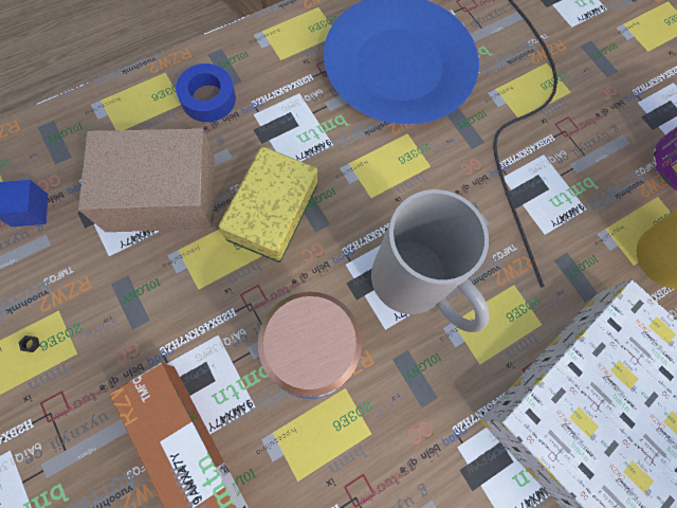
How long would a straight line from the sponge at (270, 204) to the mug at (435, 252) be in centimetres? approximately 15.7 centimeters
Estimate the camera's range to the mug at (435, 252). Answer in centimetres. approximately 44.7 centimeters
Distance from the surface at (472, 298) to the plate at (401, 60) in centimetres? approximately 29.4 centimeters
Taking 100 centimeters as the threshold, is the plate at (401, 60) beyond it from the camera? no
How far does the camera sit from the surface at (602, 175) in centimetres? approximately 48.8 centimeters
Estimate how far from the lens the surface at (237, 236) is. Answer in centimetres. approximately 41.6 centimeters
